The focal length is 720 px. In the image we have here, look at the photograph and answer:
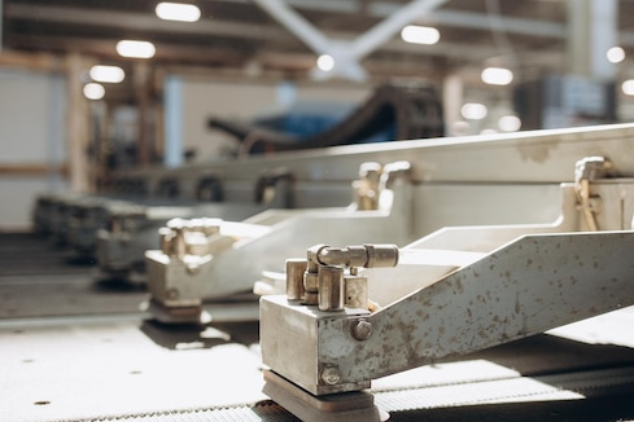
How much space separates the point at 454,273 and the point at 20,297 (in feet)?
6.34

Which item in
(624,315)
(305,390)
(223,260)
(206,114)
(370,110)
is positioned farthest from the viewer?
(206,114)

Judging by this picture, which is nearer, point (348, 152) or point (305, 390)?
point (305, 390)

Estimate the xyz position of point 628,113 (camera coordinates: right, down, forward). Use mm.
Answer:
(6921, -2181, 16028)

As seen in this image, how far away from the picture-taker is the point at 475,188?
183 centimetres

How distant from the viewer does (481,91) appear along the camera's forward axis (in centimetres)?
1598

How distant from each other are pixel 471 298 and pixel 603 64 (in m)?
5.09

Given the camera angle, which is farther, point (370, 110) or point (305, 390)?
point (370, 110)

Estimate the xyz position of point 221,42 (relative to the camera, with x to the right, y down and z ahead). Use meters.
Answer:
(-1.40, -2.47, 10.37)

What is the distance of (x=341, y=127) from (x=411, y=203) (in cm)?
210

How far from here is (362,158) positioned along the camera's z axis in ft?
7.67

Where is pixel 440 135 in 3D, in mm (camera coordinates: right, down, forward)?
(586, -362, 3418)

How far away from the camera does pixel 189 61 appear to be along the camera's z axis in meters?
9.68

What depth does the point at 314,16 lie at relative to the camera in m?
9.18

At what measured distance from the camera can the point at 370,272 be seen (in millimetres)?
1223

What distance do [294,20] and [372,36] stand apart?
2.11ft

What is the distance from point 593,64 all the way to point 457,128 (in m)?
2.75

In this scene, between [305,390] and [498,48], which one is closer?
[305,390]

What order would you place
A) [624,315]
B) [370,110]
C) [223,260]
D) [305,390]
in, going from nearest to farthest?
[305,390] → [223,260] → [624,315] → [370,110]

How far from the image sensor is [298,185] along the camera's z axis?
2890mm

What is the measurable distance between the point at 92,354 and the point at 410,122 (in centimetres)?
208

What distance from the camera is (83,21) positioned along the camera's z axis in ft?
29.5

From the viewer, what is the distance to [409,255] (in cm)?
131
